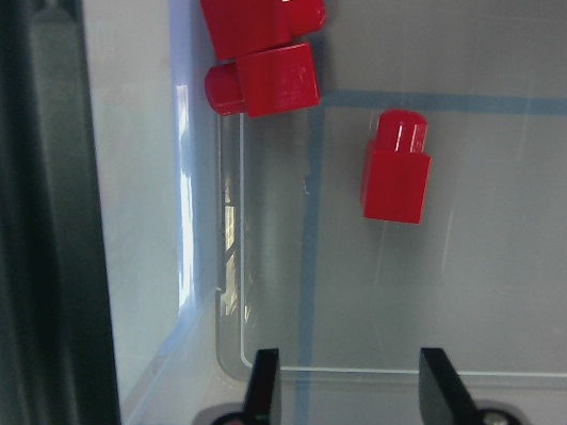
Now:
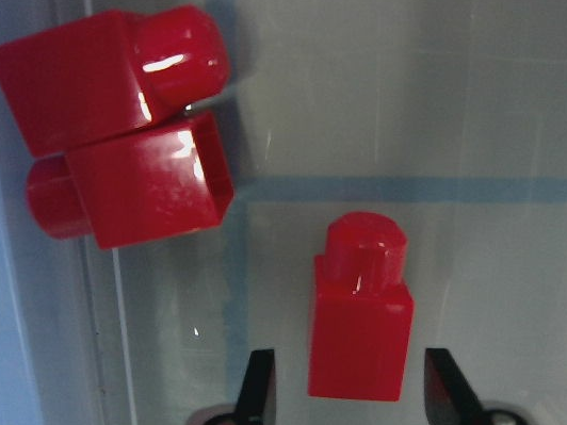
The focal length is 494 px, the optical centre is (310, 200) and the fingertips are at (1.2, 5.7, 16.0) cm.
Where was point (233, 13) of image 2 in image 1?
out of view
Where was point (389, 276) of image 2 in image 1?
[416, 141]
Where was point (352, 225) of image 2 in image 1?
[394, 113]
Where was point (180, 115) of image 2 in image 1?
[300, 40]
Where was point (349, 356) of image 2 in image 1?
[389, 191]
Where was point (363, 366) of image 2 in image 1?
[398, 198]
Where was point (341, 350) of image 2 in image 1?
[385, 187]
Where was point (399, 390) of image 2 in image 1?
[419, 215]
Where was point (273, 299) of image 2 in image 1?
[338, 171]
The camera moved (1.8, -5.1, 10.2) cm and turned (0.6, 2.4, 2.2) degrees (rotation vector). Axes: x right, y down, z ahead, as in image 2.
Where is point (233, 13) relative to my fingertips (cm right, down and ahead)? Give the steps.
Match in image 1: out of view, so can't triangulate
Depth by eye ≈ 15.7 cm
Right of the camera = (x - centre x) × depth / focal length = (233 - 310) × 15.7 / 494 = -2.4 cm
Down from the camera = (y - centre y) × depth / focal length = (13 - 200) × 15.7 / 494 = -5.9 cm
From the fingertips = (right, down, depth) - fingertips = (-2.4, -5.9, 15.7) - (1.2, 5.7, 16.0) = (-3.6, -11.6, -0.3) cm
Would the fingertips close on that exact spot? no
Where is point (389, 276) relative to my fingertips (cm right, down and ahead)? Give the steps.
Match in image 1: (416, 141)
Lens distortion: small
With the camera's turn undone = (416, 141) rotated by (-0.6, -2.4, -2.2) degrees = (392, 143)
Shift in y = 143 - 276 = -133 px
Pixels from centre = 143 - 200 = -57 px
Depth = (focal length × move down - pixels from centre × move ahead) / shift = (494 × (-5.1) - (-57) × 10.2) / (-133) = (-2519.4 - (-581.4)) / (-133) = -1938 / (-133) = 14.6 cm
Right of the camera = (x - centre x) × depth / focal length = (389 - 310) × 14.6 / 494 = 2.3 cm
Down from the camera = (y - centre y) × depth / focal length = (276 - 200) × 14.6 / 494 = 2.2 cm
From the fingertips = (right, down, depth) - fingertips = (2.3, 2.2, 14.6) - (1.2, 5.7, 16.0) = (1.1, -3.5, -1.4) cm
Would the fingertips close on that exact spot? no
